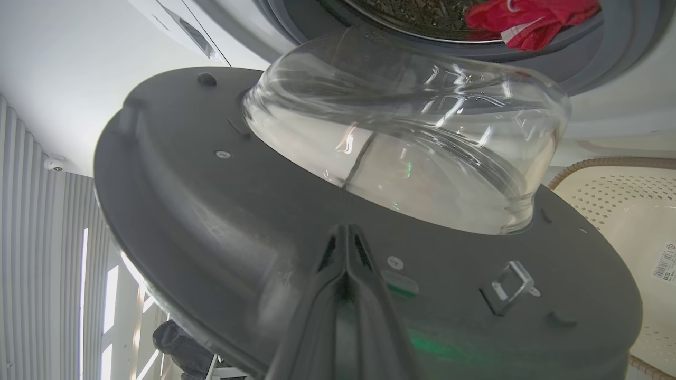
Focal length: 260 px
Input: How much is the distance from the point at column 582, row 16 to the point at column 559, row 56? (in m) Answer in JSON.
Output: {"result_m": 0.037}
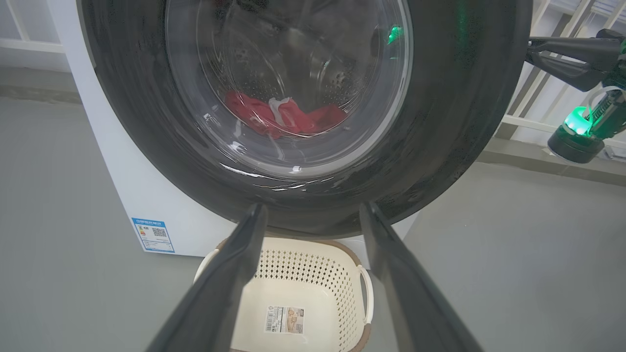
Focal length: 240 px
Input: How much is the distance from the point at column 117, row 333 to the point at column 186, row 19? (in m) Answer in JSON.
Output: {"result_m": 0.566}
